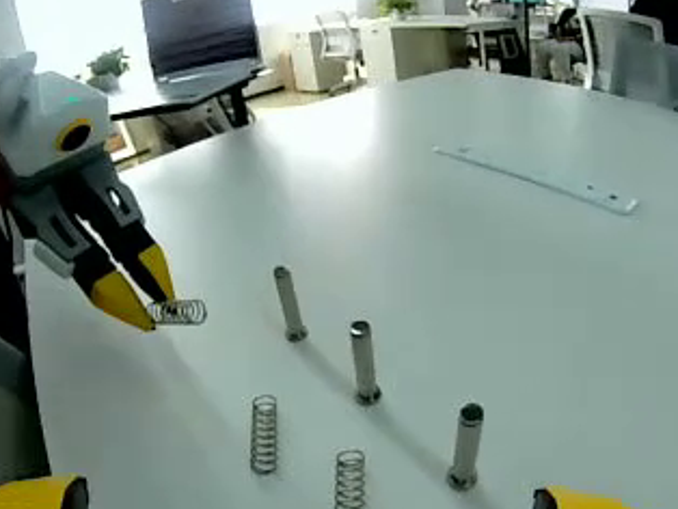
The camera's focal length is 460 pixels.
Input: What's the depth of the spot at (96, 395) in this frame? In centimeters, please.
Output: 30.0cm
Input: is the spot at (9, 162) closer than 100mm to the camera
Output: No
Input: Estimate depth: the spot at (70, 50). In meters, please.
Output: 3.346m
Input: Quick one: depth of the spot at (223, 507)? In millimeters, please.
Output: 220mm
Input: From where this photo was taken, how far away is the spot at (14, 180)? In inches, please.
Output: 9.6in
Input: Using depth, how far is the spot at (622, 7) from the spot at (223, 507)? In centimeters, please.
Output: 314.2cm
